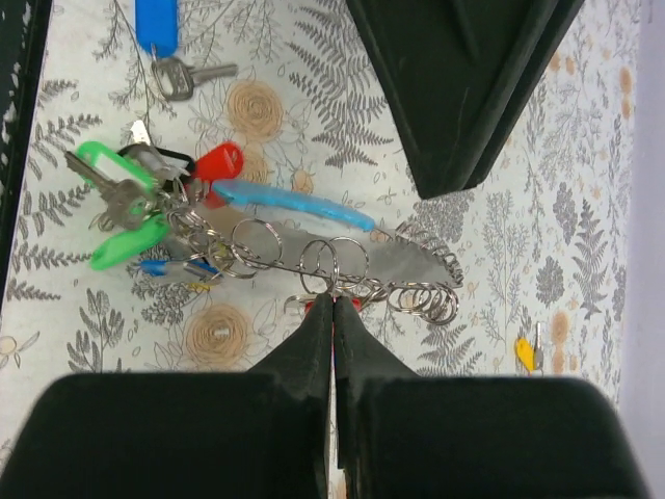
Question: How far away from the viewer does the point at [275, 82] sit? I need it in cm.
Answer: 27.2

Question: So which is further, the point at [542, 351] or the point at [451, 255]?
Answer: point at [542, 351]

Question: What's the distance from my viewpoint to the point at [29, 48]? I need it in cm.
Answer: 19.7

